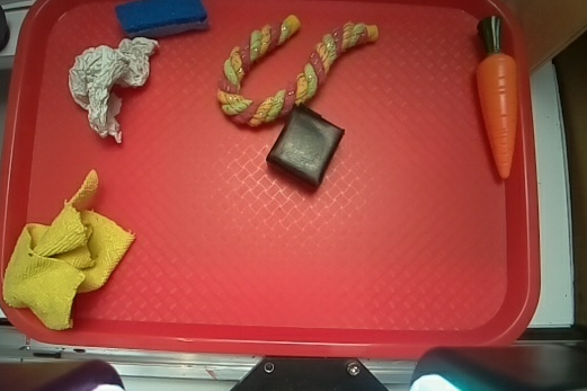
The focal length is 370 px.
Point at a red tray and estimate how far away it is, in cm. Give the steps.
Pixel: (366, 268)
Edges: (1, 166), (535, 166)
Apparent size = 535 - 1 = 534 px
Real size: about 41.0 cm
Distance from the camera = focal length * real size / apparent size = 370 * 41.0 / 534 = 28.4 cm
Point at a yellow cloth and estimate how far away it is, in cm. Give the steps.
Pixel: (62, 261)
Edges: (31, 223), (105, 281)
Apparent size = sqrt((105 - 31)^2 + (281 - 223)^2) = 94 px
Real size: about 7.2 cm
Distance from the camera = focal length * real size / apparent size = 370 * 7.2 / 94 = 28.3 cm
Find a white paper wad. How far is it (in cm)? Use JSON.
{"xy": [107, 73], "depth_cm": 27.0}
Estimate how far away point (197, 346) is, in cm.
26.5
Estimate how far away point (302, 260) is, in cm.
28.2
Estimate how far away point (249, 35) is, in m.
0.295
